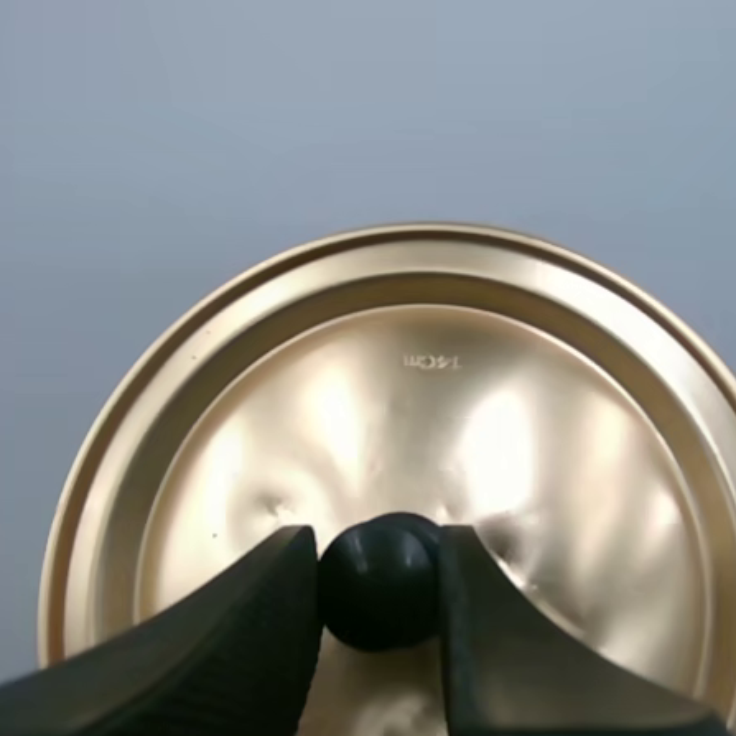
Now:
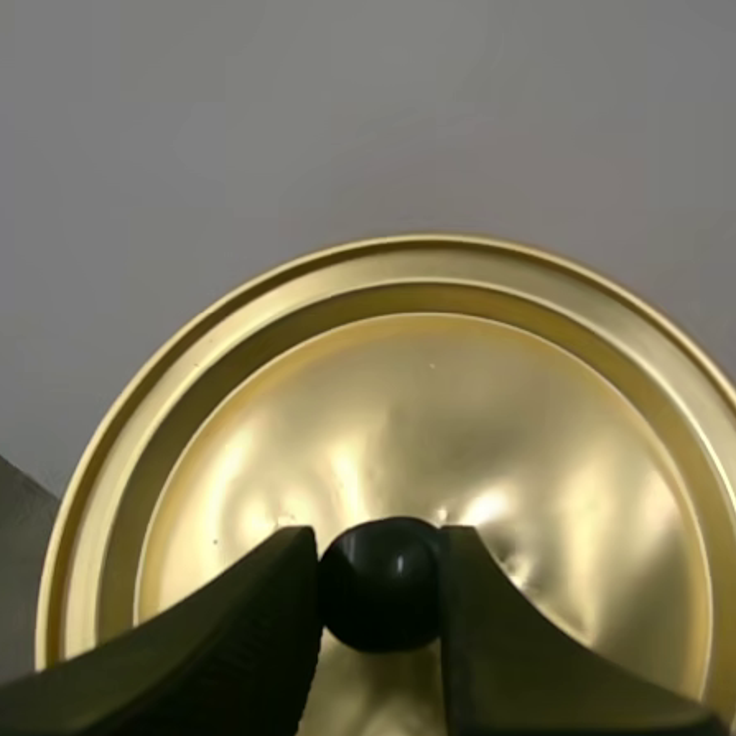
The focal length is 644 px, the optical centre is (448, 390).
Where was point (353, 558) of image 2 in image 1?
moved
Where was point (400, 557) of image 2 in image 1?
moved
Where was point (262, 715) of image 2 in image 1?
on the gripper
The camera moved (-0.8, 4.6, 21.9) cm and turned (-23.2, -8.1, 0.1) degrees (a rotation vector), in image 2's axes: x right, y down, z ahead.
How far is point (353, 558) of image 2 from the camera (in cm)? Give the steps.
Same point in image 1: it moved, so can't triangulate
Depth by eye ~ 12.2 cm
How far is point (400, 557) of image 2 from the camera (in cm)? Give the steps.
Same point in image 1: it moved, so can't triangulate
Depth by eye ~ 12.2 cm
